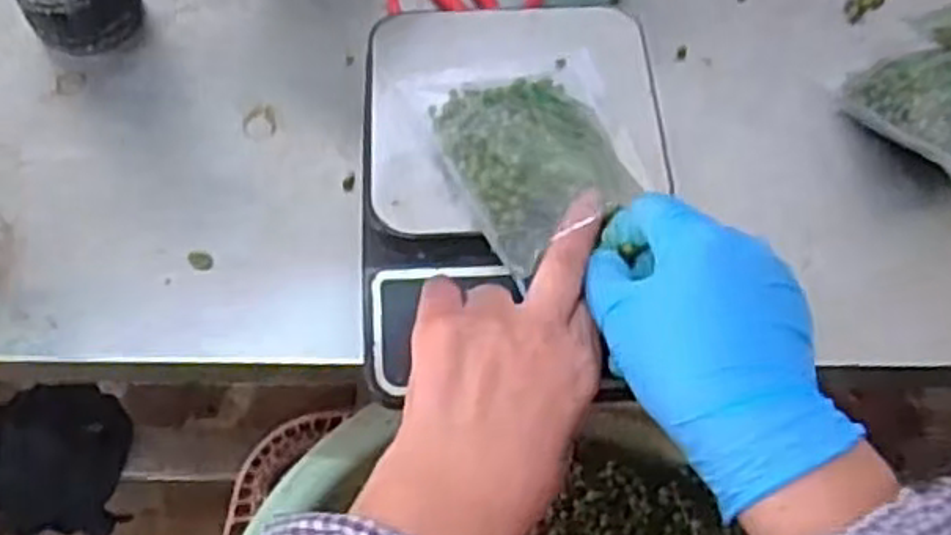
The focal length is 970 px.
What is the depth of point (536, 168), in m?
0.440
